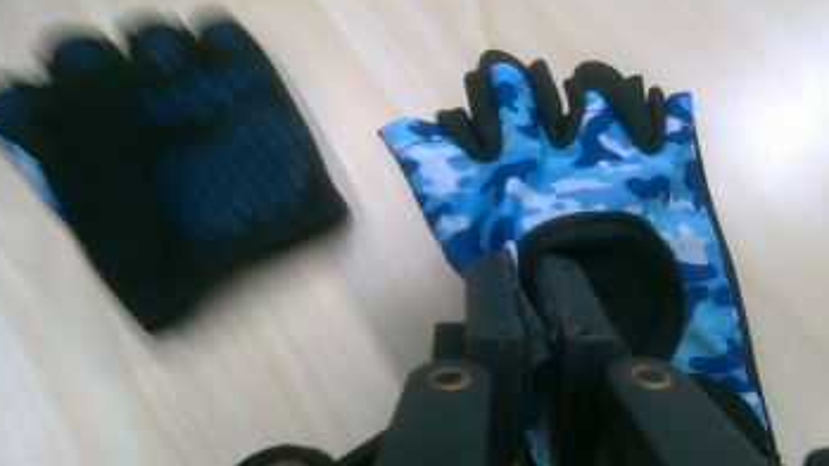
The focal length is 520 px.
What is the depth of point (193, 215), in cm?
16.7
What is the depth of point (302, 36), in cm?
21.5
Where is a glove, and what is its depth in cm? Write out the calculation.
Location: (160, 143)
Edge pixels: (60, 215), (282, 81)
Apparent span = sqrt((282 - 60)**2 + (215 - 81)**2) = 259 px
Actual span ~ 8.5 cm
Distance = focal length * actual span / apparent span = 520 * 8.5 / 259 = 17.1 cm
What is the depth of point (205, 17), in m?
0.21
